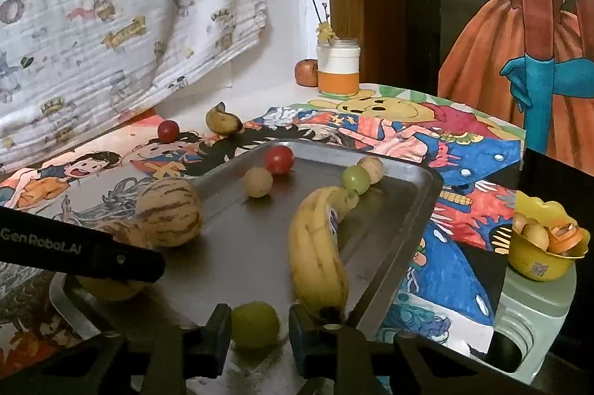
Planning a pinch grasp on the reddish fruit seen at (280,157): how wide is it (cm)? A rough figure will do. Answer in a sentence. Measured across, the reddish fruit seen at (280,157) comes to 3 centimeters.
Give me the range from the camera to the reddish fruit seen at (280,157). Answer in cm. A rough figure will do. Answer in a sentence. The reddish fruit seen at (280,157) sits 33 centimeters from the camera.
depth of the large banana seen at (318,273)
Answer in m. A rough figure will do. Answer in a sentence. The camera is separated from the large banana seen at (318,273) by 0.18 meters.
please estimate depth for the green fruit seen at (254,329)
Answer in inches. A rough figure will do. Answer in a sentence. The distance from the camera to the green fruit seen at (254,329) is 6 inches.
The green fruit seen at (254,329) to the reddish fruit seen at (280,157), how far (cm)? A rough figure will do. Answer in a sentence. Measured in 3D, the distance from the green fruit seen at (254,329) to the reddish fruit seen at (280,157) is 22 centimeters.
